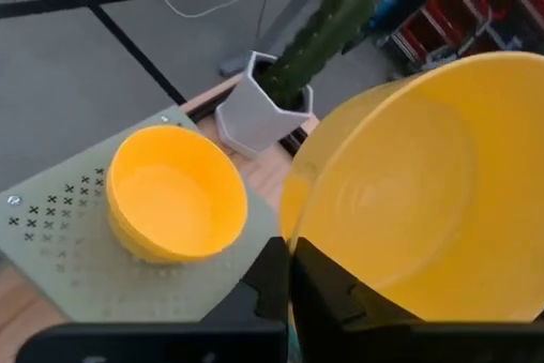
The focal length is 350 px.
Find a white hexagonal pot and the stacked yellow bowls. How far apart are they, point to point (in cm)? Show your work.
White hexagonal pot: pixel (259, 102), depth ≈ 54.8 cm
Stacked yellow bowls: pixel (177, 203), depth ≈ 32.0 cm
Difference in the image plane ≈ 17.3 cm
Depth difference = 54.8 - 32.0 = 22.8 cm
Distance = sqrt(difference in the image plane^2 + depth difference^2) = sqrt(17.3^2 + 22.8^2) = 28.6 cm
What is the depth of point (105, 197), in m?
0.302
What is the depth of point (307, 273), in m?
0.080
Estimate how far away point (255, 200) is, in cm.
40.1
